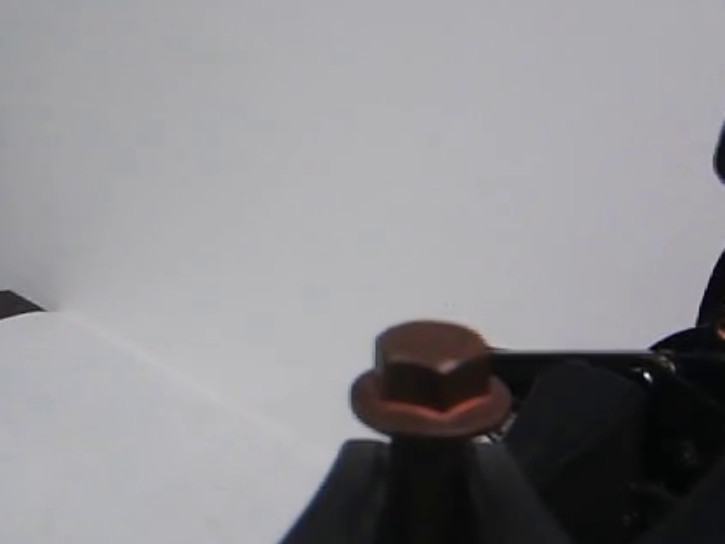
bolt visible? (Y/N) Y.
